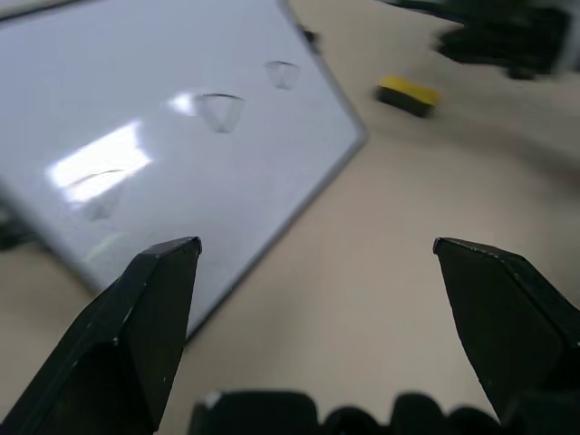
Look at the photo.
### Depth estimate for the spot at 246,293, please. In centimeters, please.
25.7

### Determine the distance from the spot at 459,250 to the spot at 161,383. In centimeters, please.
7.7

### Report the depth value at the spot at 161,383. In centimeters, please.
7.2

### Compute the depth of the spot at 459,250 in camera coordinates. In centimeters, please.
9.2

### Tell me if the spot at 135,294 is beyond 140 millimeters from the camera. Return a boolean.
False

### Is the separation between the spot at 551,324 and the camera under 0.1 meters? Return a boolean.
True

